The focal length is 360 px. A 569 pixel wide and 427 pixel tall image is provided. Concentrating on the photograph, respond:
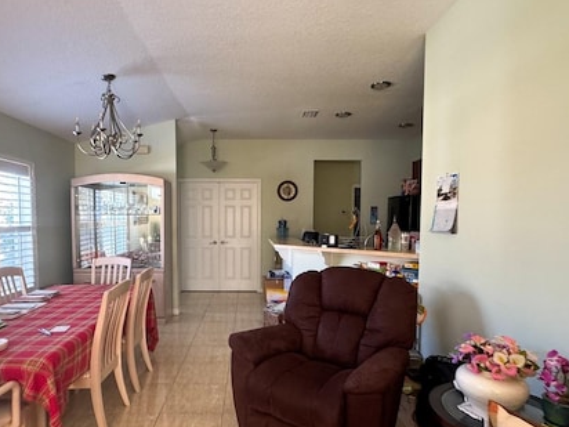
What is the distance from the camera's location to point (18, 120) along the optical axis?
3.62m

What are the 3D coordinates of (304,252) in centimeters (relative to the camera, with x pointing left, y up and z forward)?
(-20, -44, 400)

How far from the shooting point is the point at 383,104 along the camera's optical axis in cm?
432

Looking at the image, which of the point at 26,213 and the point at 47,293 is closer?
the point at 47,293

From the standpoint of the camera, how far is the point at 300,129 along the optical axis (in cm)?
548

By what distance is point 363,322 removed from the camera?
2.22 meters

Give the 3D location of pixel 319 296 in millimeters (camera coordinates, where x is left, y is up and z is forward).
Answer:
(-223, -565, 2421)

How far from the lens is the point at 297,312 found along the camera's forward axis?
240cm

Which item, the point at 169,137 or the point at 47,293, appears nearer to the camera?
the point at 47,293

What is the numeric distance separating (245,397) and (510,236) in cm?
160

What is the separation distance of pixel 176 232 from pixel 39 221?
164cm

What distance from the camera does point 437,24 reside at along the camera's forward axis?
8.39 ft

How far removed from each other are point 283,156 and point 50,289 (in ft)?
13.7

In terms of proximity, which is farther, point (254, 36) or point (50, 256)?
point (50, 256)

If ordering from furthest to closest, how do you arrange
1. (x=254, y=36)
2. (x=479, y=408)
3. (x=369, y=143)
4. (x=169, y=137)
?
(x=369, y=143)
(x=169, y=137)
(x=254, y=36)
(x=479, y=408)

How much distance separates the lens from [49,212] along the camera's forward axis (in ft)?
13.5

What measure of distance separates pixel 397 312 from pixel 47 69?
3.05 meters

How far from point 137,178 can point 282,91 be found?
2.06 m

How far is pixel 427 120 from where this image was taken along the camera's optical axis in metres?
2.77

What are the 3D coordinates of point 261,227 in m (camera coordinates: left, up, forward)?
(0.42, -0.26, 6.14)

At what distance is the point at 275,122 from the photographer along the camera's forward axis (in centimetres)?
502

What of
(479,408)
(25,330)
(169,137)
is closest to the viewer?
(479,408)

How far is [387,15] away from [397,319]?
1.87 meters
